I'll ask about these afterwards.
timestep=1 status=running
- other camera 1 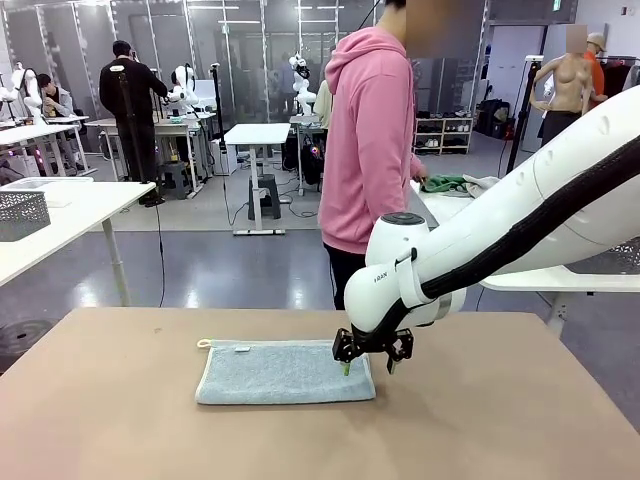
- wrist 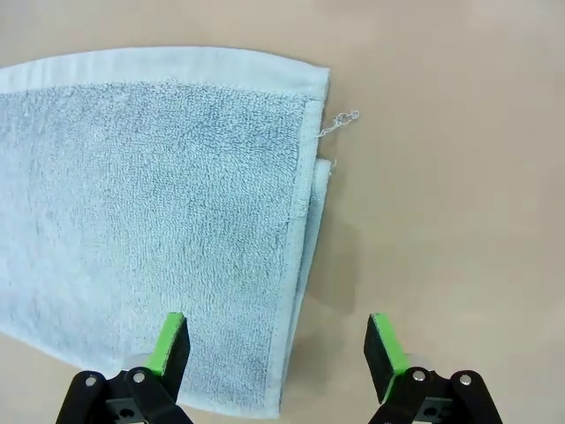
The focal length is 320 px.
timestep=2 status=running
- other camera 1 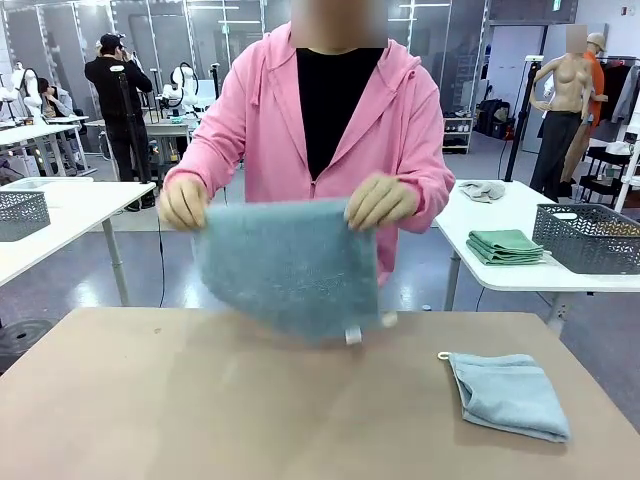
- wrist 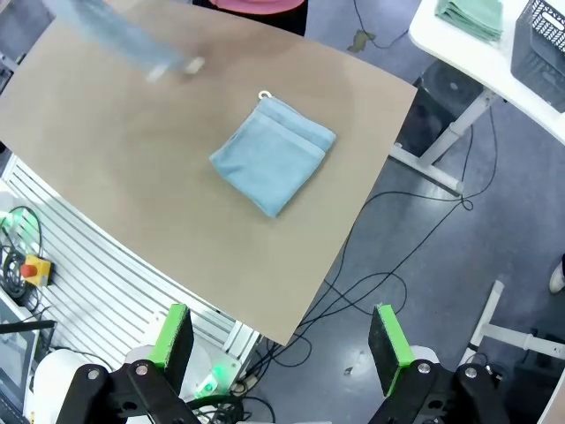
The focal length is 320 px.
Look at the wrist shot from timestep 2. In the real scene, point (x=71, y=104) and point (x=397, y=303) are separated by 1.48 metres, point to point.
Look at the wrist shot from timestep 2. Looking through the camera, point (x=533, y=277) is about 1.34 metres away.
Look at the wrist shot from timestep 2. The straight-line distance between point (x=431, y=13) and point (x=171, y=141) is 0.74 metres.
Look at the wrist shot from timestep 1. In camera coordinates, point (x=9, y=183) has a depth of 0.15 metres.
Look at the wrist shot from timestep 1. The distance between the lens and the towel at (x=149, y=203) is 0.15 metres.
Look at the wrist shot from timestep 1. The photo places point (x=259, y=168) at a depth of 0.14 metres.
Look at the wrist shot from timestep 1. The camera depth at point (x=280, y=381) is 0.17 metres.
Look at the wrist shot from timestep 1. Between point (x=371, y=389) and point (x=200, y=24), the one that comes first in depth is point (x=200, y=24).
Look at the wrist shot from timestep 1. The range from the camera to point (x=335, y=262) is 0.15 metres.
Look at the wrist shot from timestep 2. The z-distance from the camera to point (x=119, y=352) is 0.71 metres.
